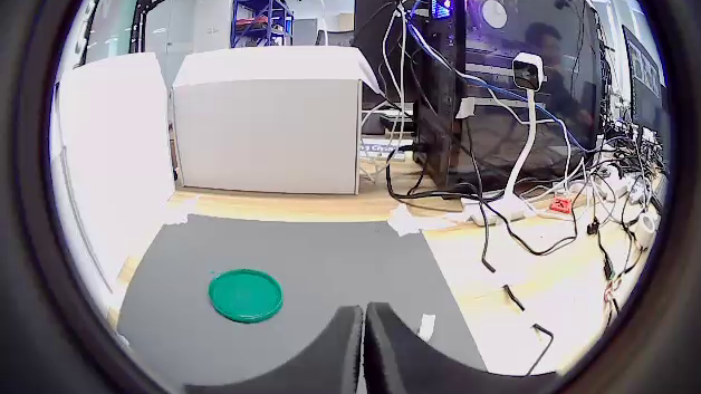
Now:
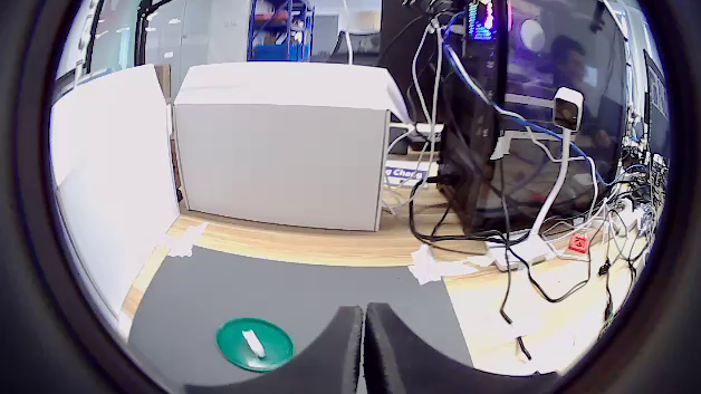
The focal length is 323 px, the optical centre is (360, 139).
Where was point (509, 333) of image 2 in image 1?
[494, 281]
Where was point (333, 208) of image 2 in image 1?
[315, 173]
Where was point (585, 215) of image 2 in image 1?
[563, 178]
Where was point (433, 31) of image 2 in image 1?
[399, 15]
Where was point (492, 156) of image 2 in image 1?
[458, 115]
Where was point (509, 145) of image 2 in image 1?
[474, 108]
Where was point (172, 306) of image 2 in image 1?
[167, 267]
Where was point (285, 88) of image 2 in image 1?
[270, 67]
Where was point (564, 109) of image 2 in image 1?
[524, 71]
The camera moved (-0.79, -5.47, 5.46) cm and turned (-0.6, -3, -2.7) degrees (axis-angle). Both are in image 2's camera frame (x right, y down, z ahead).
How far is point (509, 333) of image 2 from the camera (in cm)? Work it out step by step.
Same point in image 1: (494, 281)
Lens distortion: too large to triangulate
Depth ≈ 23.3 cm
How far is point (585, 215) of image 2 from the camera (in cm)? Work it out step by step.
Same point in image 1: (563, 178)
Lens distortion: too large to triangulate
Depth ≈ 46.1 cm
